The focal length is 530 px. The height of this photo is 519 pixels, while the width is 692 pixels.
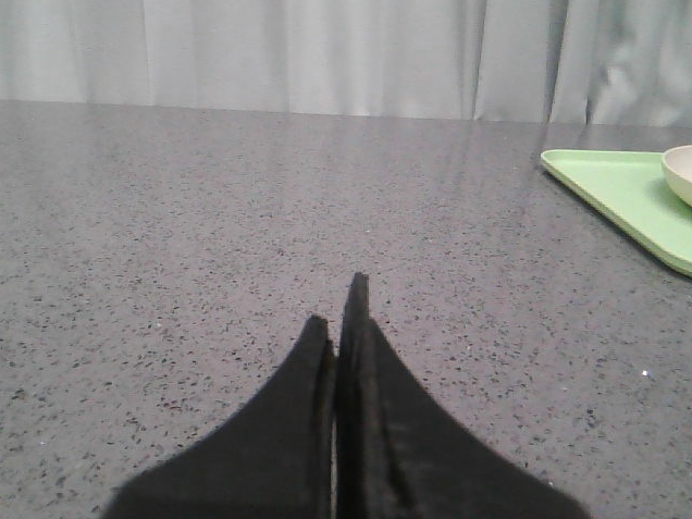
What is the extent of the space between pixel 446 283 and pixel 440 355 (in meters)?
0.072

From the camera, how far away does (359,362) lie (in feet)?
0.323

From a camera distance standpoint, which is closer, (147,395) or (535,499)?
(535,499)

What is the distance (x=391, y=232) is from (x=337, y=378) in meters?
0.274

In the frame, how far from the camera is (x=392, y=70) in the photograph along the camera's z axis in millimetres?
722

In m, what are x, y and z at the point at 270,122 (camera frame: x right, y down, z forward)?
(-0.097, -0.176, 0.678)

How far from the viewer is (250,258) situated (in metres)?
0.338

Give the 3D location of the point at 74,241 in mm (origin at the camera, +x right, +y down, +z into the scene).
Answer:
(-177, -12, 350)

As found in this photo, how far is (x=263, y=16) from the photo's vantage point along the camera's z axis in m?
0.685

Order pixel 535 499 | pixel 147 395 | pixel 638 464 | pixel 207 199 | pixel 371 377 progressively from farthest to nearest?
pixel 207 199
pixel 147 395
pixel 638 464
pixel 371 377
pixel 535 499

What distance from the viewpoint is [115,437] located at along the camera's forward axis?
0.671ft

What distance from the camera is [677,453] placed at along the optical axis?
0.691 ft

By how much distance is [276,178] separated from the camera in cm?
48.1

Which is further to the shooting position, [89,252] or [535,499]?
[89,252]

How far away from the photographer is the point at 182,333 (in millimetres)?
265

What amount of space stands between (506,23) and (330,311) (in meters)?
0.574

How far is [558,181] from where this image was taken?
0.512m

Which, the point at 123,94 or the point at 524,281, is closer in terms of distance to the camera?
the point at 524,281

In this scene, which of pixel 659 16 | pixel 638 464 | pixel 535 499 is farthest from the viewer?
pixel 659 16

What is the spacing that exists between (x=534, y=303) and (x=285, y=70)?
533 millimetres

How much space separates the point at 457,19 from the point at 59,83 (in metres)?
0.536

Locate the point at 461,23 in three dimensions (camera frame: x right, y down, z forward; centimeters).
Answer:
(15.4, -31.3, 69.9)

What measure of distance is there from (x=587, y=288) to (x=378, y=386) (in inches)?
10.77
